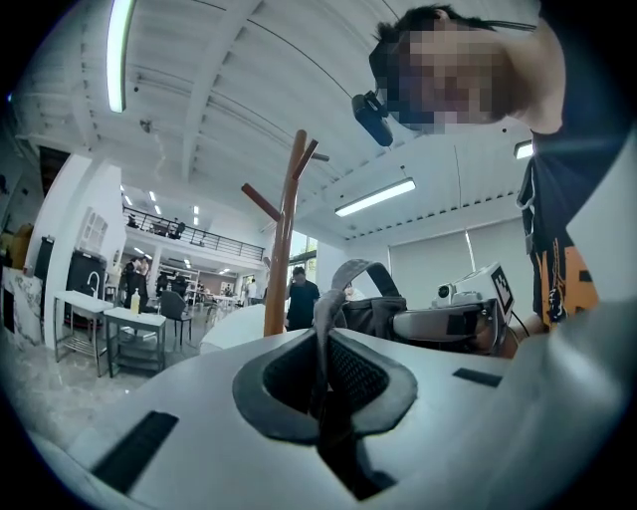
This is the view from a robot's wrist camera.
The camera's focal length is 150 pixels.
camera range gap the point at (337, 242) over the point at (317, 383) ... 3.80m.
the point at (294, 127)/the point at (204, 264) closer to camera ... The point at (294, 127).
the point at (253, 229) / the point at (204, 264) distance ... 1.96m.
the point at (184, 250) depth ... 3.83m.
